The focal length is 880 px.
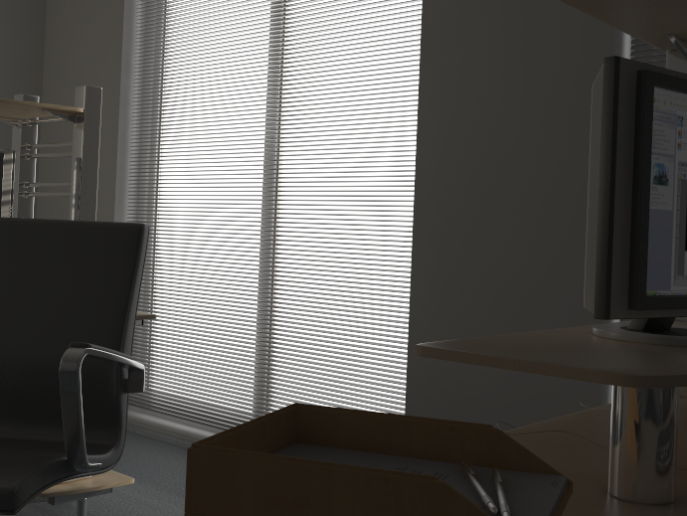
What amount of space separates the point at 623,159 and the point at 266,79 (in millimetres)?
3006

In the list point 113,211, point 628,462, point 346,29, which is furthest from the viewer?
point 113,211

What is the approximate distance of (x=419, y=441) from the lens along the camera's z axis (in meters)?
0.94

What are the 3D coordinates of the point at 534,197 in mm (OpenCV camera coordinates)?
(660, -210, 3020)

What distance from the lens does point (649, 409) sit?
104 cm

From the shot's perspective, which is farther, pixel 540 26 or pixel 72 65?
pixel 72 65

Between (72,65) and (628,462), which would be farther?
(72,65)

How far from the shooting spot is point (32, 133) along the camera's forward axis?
371cm

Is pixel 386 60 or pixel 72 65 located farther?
pixel 72 65

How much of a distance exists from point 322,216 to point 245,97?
27.3 inches

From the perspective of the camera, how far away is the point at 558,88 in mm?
2959

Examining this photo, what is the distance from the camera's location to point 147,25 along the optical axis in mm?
4649

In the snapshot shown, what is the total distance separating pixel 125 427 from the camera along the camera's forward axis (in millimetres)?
2243

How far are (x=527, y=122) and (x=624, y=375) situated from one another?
213 cm

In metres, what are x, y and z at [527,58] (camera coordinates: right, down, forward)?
(0.64, -0.70, 3.04)

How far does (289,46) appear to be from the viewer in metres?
3.97

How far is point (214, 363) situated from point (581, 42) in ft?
7.55

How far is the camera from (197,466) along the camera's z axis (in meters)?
0.78

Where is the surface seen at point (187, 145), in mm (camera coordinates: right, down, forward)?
(-813, -587, 4611)

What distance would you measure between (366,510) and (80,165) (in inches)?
113

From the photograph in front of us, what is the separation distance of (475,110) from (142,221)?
7.09 ft

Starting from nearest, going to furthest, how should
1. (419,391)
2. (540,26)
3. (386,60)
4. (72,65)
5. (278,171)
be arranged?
1. (540,26)
2. (419,391)
3. (386,60)
4. (278,171)
5. (72,65)

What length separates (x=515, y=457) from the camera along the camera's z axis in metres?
0.90
